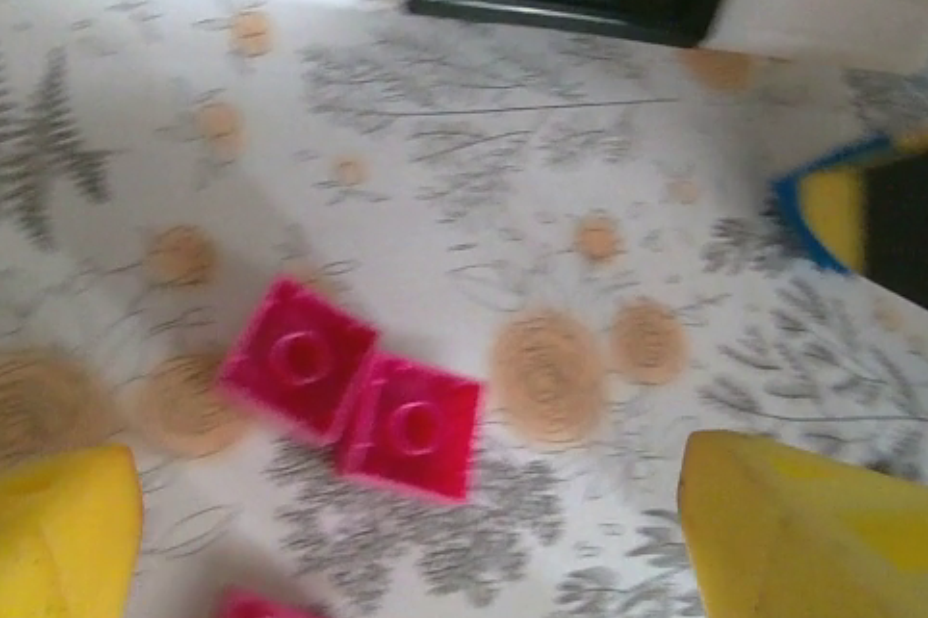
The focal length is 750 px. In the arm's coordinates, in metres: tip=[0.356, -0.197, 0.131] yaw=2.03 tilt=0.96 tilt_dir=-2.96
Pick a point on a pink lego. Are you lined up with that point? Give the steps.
Pink lego: pixel (301, 359)
Spot straight below the gripper: (245, 521)
Error right in the image ≈ 0.007 m
Error up in the image ≈ 0.037 m
Image right, in the arm's axes = (cos(yaw), sin(yaw)) = (cos(2.03), sin(2.03)) = (-0.443, 0.896)
Image up, in the arm's axes = (-sin(yaw), cos(yaw)) = (-0.896, -0.443)
Move = error right * image right + error up * image up = 0.007 * (-0.443, 0.896) + 0.037 * (-0.896, -0.443) = (-0.036, -0.010) m
Goal = tip + move = (0.356, -0.197) + (-0.036, -0.010) = (0.320, -0.207) m
Distance to move = sqrt((-0.036)^2 + (-0.010)^2) = 0.037 m
Lined up (within 0.02 m)? 0.037 >= 0.02, so no
